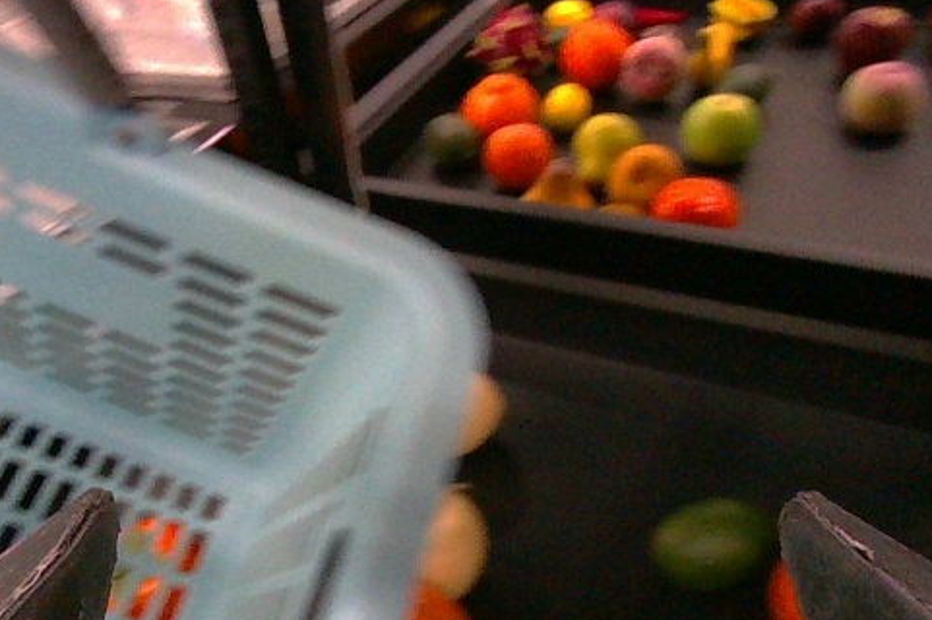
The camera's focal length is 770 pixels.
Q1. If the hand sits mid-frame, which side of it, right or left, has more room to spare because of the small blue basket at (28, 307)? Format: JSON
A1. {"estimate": "right"}

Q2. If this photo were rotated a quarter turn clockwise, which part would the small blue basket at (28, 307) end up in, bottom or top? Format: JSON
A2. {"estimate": "top"}

